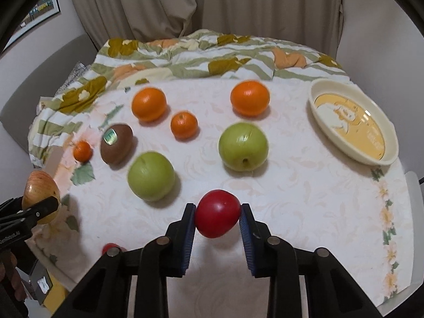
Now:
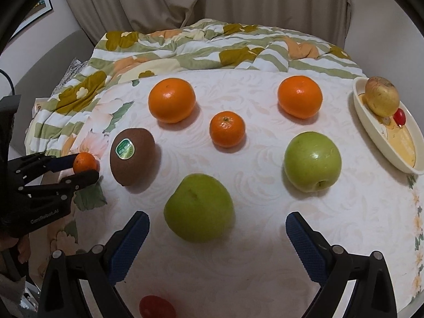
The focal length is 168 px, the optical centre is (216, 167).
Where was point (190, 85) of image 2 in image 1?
[162, 92]
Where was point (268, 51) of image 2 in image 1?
[253, 61]
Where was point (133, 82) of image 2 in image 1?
[125, 88]
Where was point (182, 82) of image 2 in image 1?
[155, 90]
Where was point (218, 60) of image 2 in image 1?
[206, 70]
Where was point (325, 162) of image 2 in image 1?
[243, 142]
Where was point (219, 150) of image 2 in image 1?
[177, 140]
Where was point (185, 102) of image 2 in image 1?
[157, 105]
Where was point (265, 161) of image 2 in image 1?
[211, 148]
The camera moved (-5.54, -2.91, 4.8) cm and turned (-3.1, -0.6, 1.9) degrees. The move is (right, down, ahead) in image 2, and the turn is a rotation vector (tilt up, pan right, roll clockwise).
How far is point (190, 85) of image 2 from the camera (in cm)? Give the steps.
In image 1: (162, 92)
Lens distortion: too large to triangulate
Depth: about 18.1 cm
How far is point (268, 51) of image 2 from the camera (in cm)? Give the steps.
In image 1: (253, 61)
Lens distortion: too large to triangulate
Depth: about 50.8 cm
